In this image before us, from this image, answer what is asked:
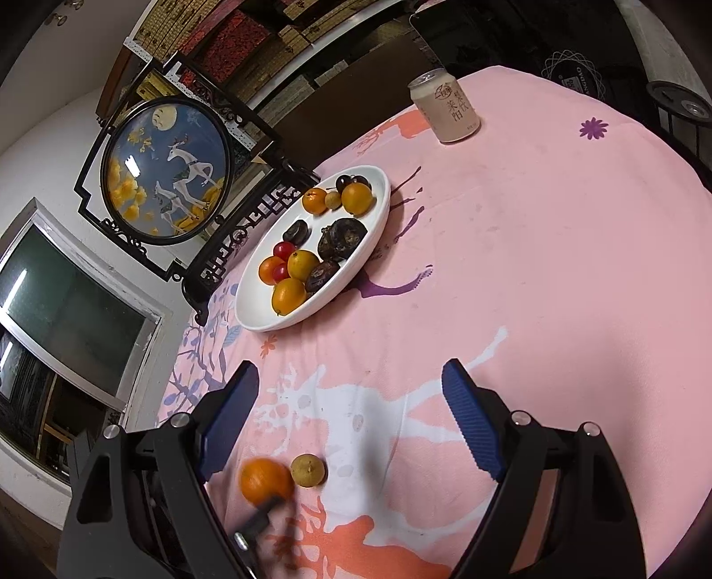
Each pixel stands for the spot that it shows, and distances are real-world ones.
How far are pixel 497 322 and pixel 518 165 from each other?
0.156 metres

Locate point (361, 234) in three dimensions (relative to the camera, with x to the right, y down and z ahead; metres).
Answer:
(0.008, -0.052, 0.253)

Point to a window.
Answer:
(67,307)

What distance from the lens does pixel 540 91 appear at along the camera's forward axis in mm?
223

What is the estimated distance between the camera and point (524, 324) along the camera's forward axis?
134mm

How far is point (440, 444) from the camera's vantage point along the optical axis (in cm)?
13.0

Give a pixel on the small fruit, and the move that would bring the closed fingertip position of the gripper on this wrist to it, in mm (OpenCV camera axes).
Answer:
(308, 470), offset (-31, 85, 26)

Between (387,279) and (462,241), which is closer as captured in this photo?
(462,241)

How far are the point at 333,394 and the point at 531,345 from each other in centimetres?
14.6

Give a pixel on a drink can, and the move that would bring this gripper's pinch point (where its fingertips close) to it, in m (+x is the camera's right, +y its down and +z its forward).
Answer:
[445, 112], offset (0.108, -0.245, 0.128)

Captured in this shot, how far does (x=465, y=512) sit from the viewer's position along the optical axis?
0.315 ft

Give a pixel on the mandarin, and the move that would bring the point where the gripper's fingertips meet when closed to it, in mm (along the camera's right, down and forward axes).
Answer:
(266, 481), offset (-65, 105, 31)

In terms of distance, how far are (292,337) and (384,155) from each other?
1.014 feet

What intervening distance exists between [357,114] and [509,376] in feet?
3.667

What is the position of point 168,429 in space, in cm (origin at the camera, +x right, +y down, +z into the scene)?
(-5.7, 4.3, 6.2)

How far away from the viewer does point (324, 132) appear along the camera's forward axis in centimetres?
102.0

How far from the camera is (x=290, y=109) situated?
0.989 metres

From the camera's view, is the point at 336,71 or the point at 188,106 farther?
the point at 336,71

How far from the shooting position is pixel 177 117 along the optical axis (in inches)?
13.87

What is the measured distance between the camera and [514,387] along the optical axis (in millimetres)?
121

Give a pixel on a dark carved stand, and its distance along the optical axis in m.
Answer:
(167,165), 0.395 m

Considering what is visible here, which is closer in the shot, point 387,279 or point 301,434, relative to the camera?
point 301,434

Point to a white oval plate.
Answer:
(378,209)
